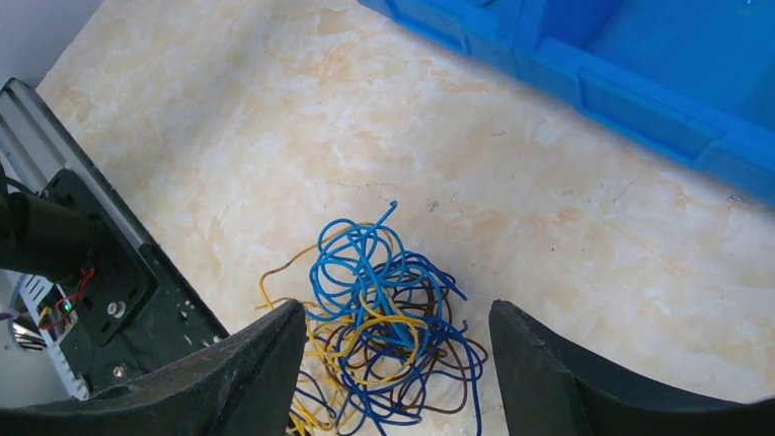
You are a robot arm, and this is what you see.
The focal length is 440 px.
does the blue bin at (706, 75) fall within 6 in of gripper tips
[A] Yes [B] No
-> B
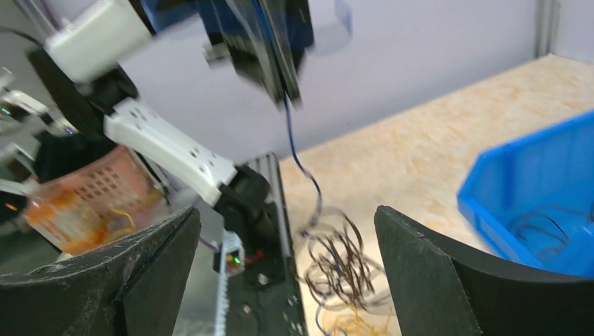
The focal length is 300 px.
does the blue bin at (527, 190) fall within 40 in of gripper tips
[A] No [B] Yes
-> B
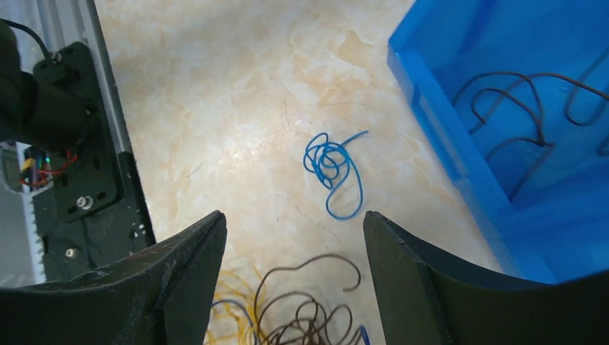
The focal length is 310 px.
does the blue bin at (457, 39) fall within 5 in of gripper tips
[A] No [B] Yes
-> A
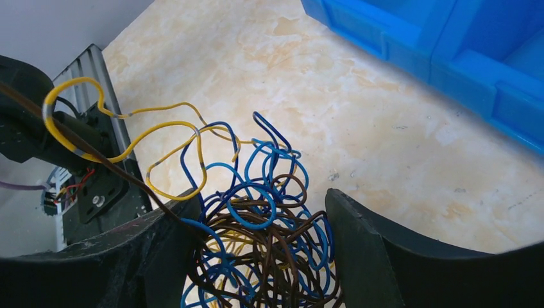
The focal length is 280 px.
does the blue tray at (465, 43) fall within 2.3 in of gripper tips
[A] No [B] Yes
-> A
